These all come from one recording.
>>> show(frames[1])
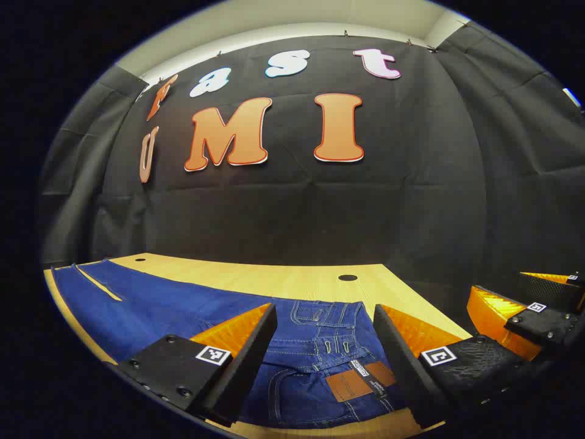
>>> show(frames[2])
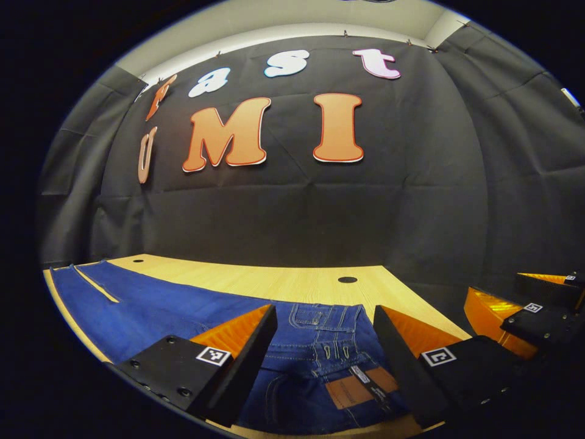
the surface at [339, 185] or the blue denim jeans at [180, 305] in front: blue denim jeans at [180, 305]
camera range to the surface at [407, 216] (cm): 57.5
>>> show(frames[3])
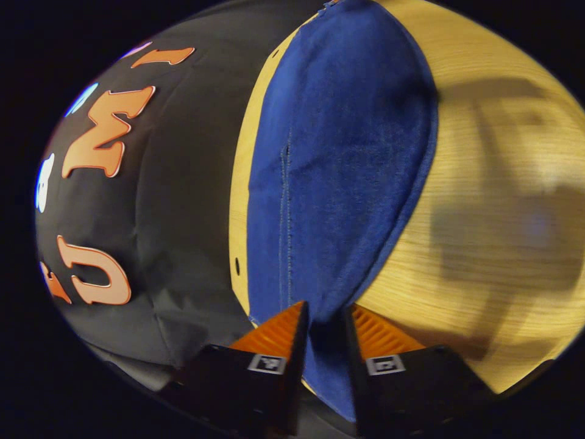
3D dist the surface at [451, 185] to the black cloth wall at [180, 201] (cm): 64.9
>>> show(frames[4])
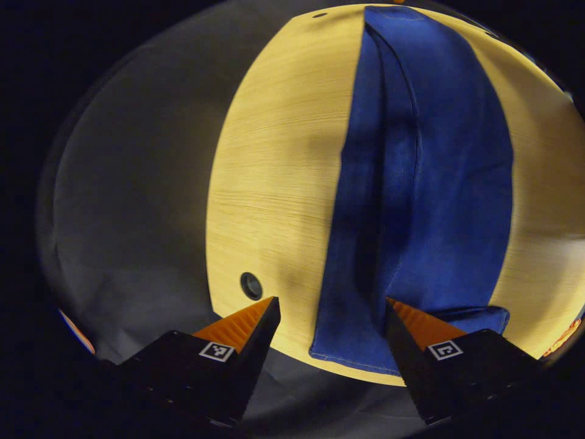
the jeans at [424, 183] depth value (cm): 13.5
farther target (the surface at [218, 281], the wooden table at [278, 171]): surface at [218, 281]
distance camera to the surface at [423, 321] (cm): 8.9
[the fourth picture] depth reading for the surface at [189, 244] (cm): 34.5
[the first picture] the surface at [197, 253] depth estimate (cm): 77.0
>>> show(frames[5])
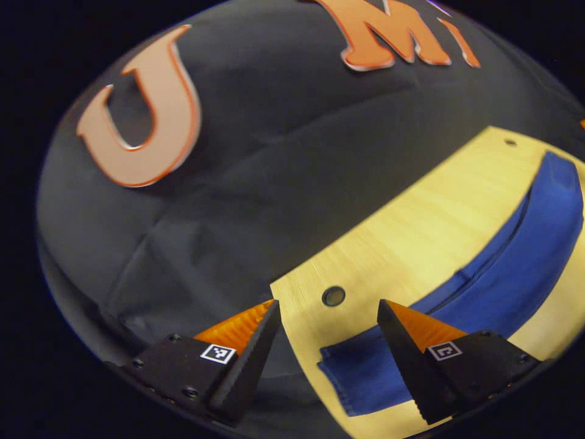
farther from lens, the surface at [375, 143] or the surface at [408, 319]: surface at [375, 143]
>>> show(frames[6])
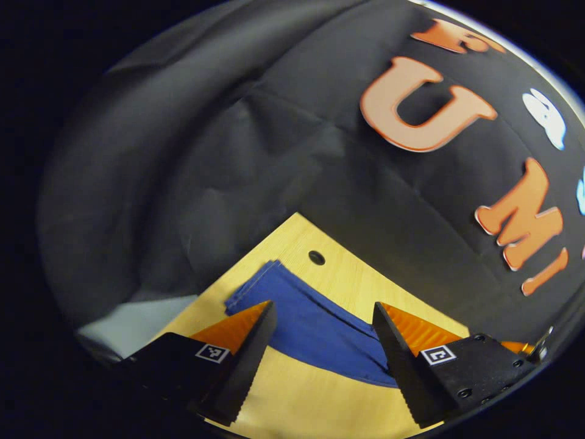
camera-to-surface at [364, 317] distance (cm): 44.8
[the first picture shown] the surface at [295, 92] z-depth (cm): 63.0
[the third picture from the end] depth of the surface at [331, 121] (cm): 20.6
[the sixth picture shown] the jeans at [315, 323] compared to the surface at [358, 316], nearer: jeans at [315, 323]
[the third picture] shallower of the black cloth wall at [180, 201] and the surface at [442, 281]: surface at [442, 281]
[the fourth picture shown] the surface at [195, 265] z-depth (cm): 36.0
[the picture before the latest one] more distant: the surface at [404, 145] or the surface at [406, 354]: surface at [404, 145]
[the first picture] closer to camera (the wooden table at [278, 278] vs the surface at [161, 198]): wooden table at [278, 278]
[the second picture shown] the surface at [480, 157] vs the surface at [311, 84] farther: surface at [311, 84]
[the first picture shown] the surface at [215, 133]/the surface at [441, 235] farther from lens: surface at [215, 133]
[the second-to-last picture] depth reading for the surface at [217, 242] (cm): 45.7
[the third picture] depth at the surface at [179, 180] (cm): 54.0
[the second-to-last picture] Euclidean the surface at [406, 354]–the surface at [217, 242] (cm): 46.1
